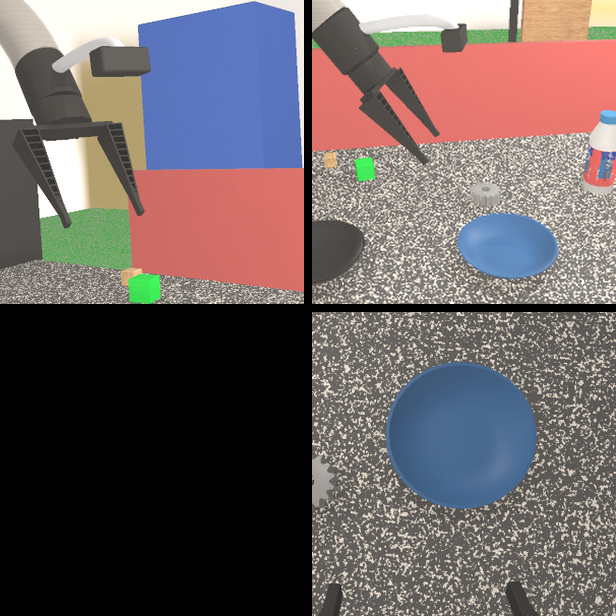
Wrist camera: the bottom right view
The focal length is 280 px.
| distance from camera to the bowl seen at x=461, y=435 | 27.9 centimetres. |
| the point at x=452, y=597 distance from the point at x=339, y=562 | 11.0 centimetres. |
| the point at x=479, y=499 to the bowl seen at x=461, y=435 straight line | 6.6 centimetres. |
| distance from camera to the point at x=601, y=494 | 30.0 centimetres. |
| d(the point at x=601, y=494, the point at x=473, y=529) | 12.6 centimetres. |
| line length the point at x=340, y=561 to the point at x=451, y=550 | 10.5 centimetres. |
